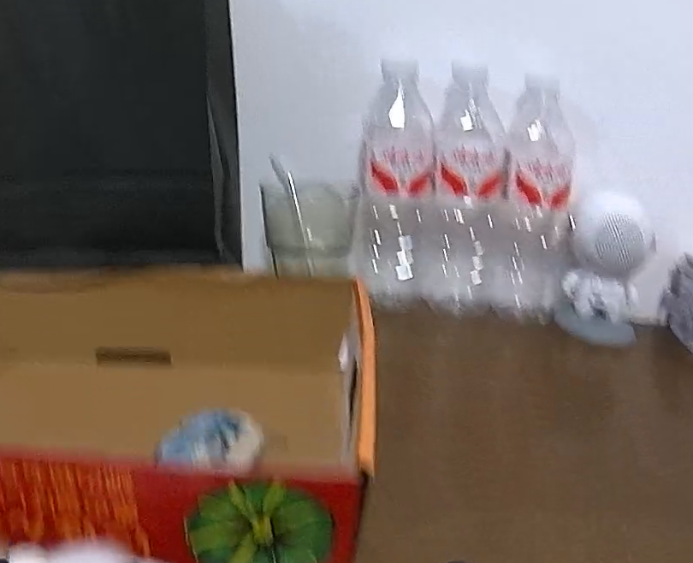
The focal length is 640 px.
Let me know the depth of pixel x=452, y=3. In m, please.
0.548m
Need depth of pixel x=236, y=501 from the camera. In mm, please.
225mm
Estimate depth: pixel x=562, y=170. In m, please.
0.537m
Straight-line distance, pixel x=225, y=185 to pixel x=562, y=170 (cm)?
29.2cm
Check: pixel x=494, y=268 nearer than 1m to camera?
Yes
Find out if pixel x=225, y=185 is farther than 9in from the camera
Yes
